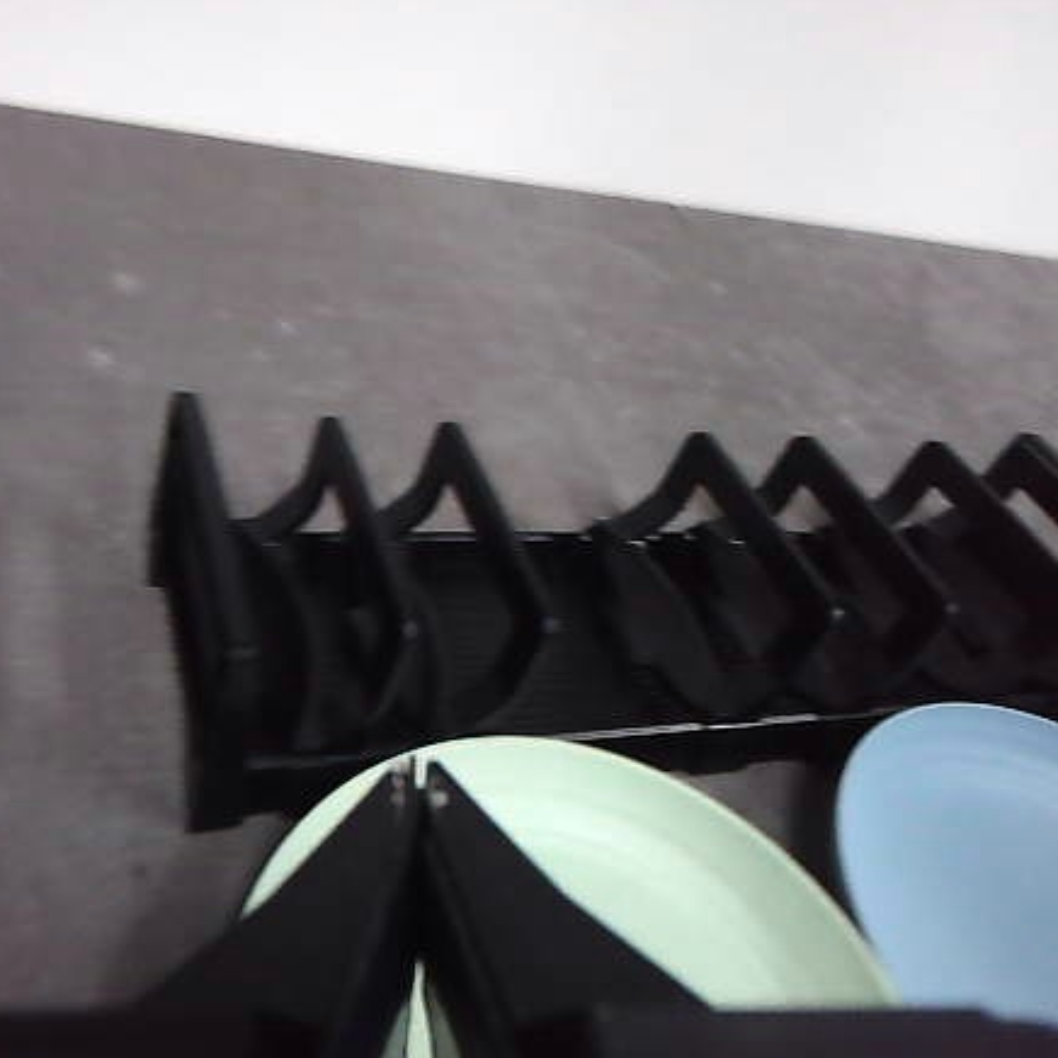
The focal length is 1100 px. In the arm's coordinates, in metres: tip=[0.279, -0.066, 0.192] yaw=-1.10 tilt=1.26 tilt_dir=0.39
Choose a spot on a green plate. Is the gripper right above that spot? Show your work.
Green plate: pixel (653, 855)
Going straight down, the gripper lands: below the image
Offset right in the image ≈ 0.122 m
Offset up in the image ≈ 0.136 m
Image right, in the arm's axes = (cos(yaw), sin(yaw)) = (cos(-1.10), sin(-1.10)) = (0.454, -0.891)
Image up, in the arm's axes = (-sin(yaw), cos(yaw)) = (0.891, 0.454)
Move = offset right × image right + offset up × image up = 0.122 × (0.454, -0.891) + 0.136 × (0.891, 0.454) = (0.177, -0.047) m
Target = tip + move = (0.279, -0.066) + (0.177, -0.047) = (0.456, -0.113) m
Distance to move = √(0.177² + (-0.047)²) = 0.183 m
Lined up (within 0.02 m)? 0.183 ≥ 0.02, so no
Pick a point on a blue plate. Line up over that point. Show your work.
Blue plate: pixel (1005, 840)
Going straight down, the gripper lands: below the image
Offset right in the image ≈ 0.275 m
Offset up in the image ≈ 0.177 m
Image right, in the arm's axes = (cos(yaw), sin(yaw)) = (cos(-1.10), sin(-1.10)) = (0.454, -0.891)
Image up, in the arm's axes = (-sin(yaw), cos(yaw)) = (0.891, 0.454)
Move = offset right × image right + offset up × image up = 0.275 × (0.454, -0.891) + 0.177 × (0.891, 0.454) = (0.283, -0.165) m
Target = tip + move = (0.279, -0.066) + (0.283, -0.165) = (0.562, -0.231) m
Distance to move = √(0.283² + (-0.165)²) = 0.328 m
Already lined up (within 0.02 m)? 0.328 ≥ 0.02, so no
